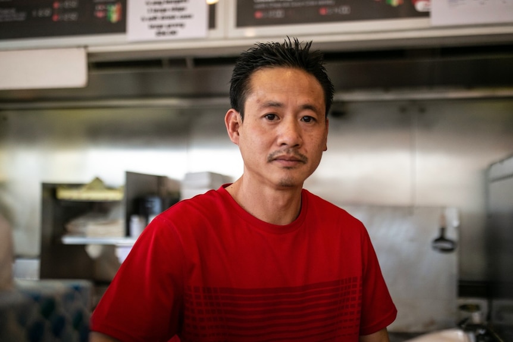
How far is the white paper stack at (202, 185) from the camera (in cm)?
228.7
